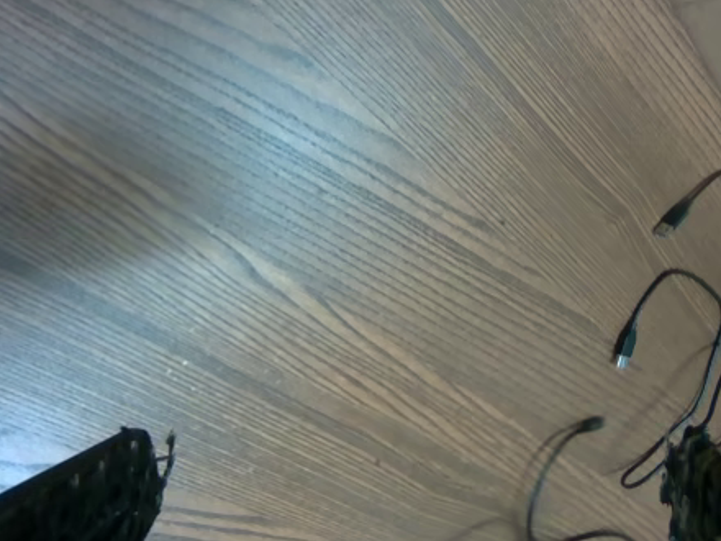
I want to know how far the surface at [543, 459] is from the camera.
Somewhere near 50.9 centimetres.
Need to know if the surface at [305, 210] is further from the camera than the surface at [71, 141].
Yes
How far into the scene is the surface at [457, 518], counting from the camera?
About 48.5 centimetres from the camera.
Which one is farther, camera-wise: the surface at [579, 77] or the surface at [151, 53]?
The surface at [579, 77], it's more distant.
